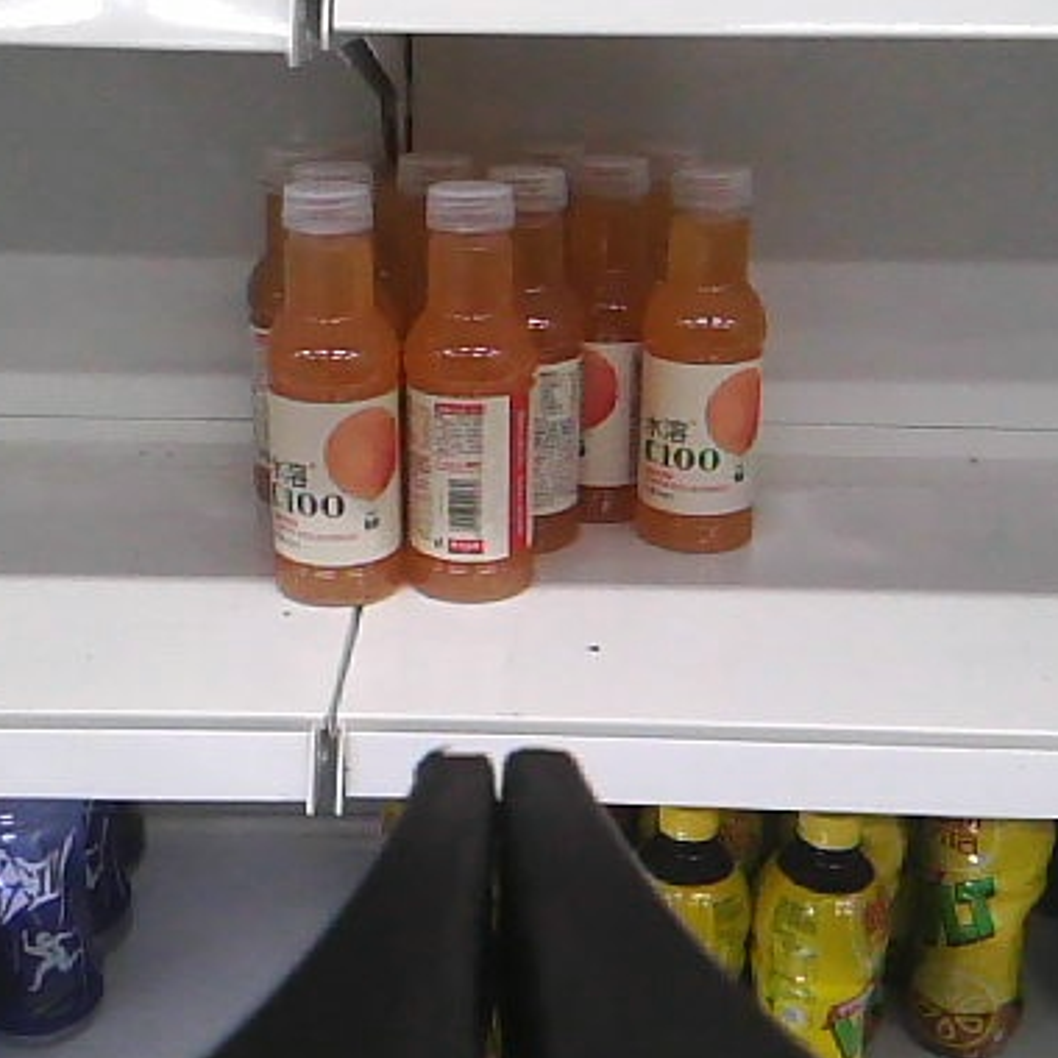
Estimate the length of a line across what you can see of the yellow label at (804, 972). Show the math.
Physical span ≈ 5.7 cm
Endpoints: (754, 966), (873, 981)
Apparent span = √((873 − 754)² + (981 − 966)²) = 120 px
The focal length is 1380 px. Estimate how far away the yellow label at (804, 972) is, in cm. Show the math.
Distance from the camera = focal length × physical span / apparent span = 1380 × 5.7 / 120 = 65.5 cm
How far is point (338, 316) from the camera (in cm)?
62.5
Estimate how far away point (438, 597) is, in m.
0.675
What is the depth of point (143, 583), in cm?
68.9
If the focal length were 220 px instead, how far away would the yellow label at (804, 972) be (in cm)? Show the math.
Distance from the camera = focal length × physical span / apparent span = 220 × 5.7 / 120 = 10.4 cm
